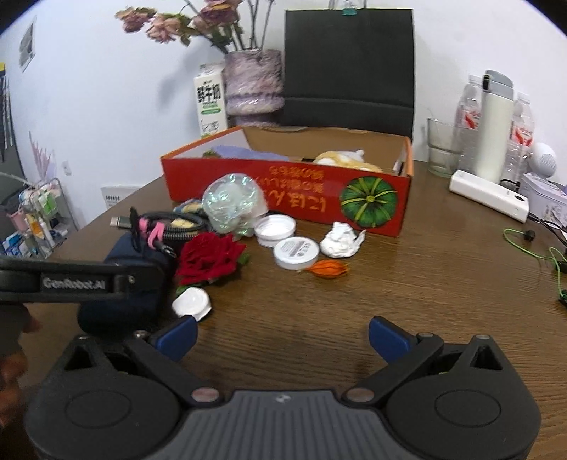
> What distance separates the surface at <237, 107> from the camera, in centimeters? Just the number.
48.5
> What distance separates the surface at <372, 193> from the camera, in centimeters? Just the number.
24.6
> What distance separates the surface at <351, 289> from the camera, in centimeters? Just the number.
21.1
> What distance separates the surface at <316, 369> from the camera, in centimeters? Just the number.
15.5
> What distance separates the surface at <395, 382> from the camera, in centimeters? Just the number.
6.0
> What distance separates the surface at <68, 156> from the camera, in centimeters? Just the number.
100.7
